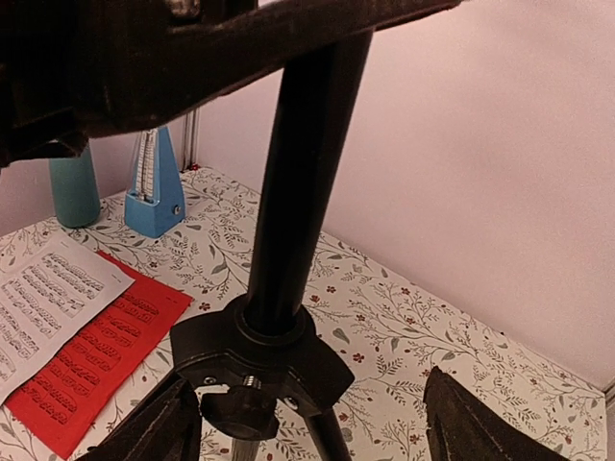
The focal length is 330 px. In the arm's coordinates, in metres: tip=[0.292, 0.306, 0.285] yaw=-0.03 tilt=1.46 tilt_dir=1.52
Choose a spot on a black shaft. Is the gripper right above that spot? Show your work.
Black shaft: pixel (321, 81)
Going straight down, the gripper lands at: (306, 412)
Offset right in the picture ≈ -0.014 m (as if seen from straight overhead; perspective puts the point's pixel right of the landing spot)
Offset up in the picture ≈ 0.023 m
Picture right, in the arm's axes = (cos(yaw), sin(yaw)) = (cos(-0.03), sin(-0.03)) = (1.000, -0.030)
Picture up, in the arm's axes = (-sin(yaw), cos(yaw)) = (0.030, 1.000)
Move = offset right * picture right + offset up * picture up = -0.014 * (1.000, -0.030) + 0.023 * (0.030, 1.000) = (-0.013, 0.023) m
New position = tip + move = (0.292, 0.306) + (-0.013, 0.023) = (0.279, 0.329) m
Length of the move = sqrt((-0.013)^2 + 0.023^2) = 0.026 m
Lined up (within 0.02 m)? 0.026 >= 0.02, so no
